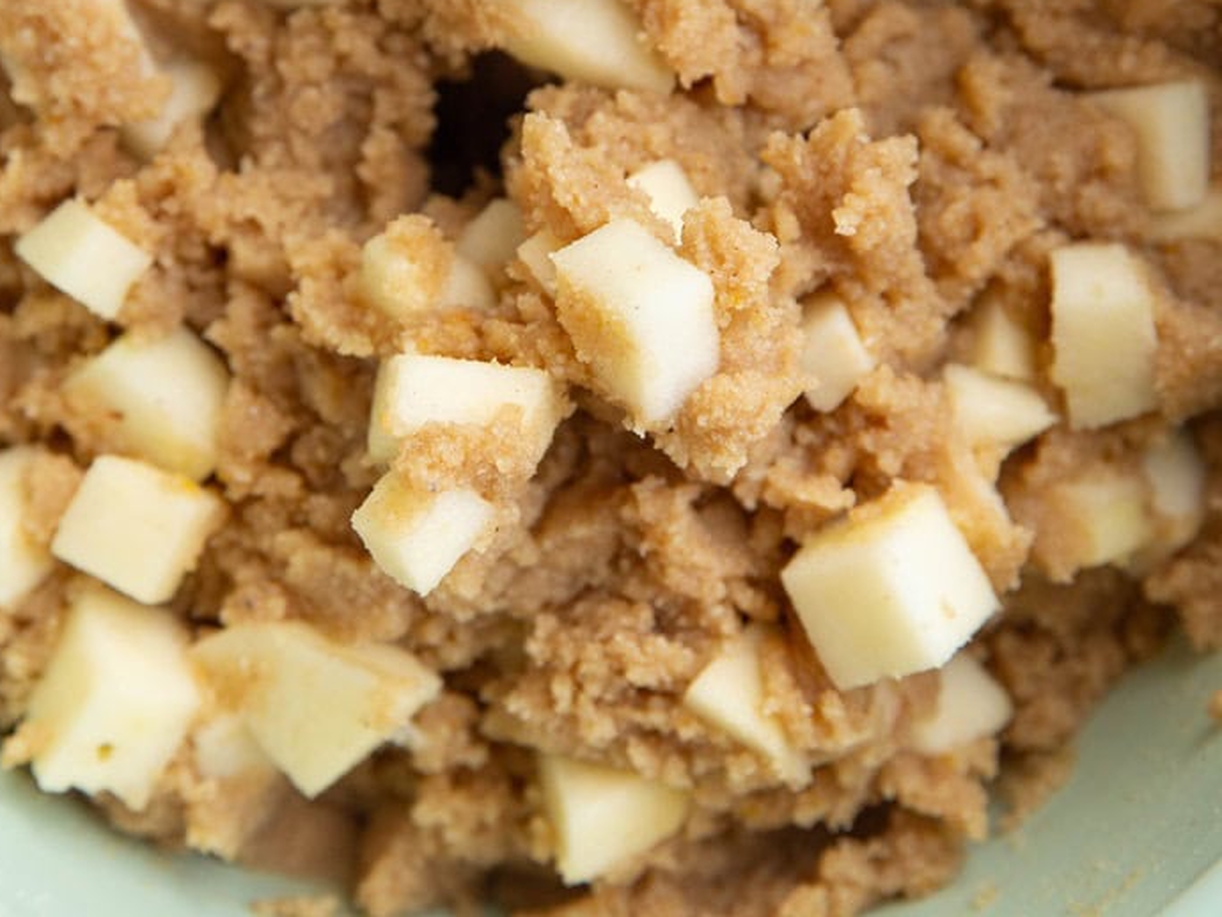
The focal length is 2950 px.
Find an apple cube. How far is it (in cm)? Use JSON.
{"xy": [314, 694], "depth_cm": 28.6}
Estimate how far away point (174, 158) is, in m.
0.289
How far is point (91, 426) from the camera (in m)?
0.291
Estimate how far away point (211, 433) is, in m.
0.289
